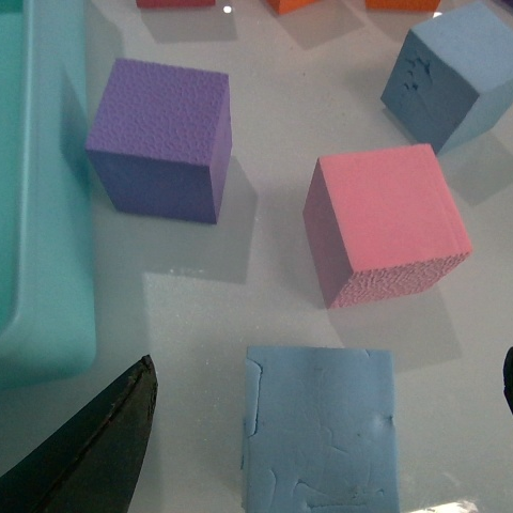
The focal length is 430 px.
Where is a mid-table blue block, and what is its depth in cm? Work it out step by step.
Position in the image: (319, 419)
Edges: (245, 429), (394, 429)
Apparent span = 394 − 245 = 149 px
True span ≈ 5.6 cm
Depth = focal length × true span ÷ apparent span = 430 × 5.6 ÷ 149 = 16.2 cm
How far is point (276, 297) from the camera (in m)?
0.244
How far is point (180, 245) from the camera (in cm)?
25.1
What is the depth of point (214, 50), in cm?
31.4
